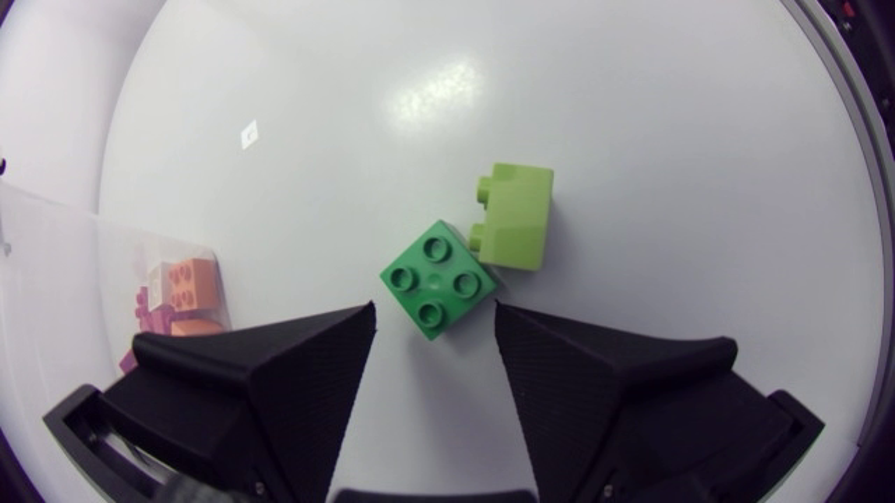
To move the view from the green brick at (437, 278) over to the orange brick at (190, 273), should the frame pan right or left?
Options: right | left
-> left
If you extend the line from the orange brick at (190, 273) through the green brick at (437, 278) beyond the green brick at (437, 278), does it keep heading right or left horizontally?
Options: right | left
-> right
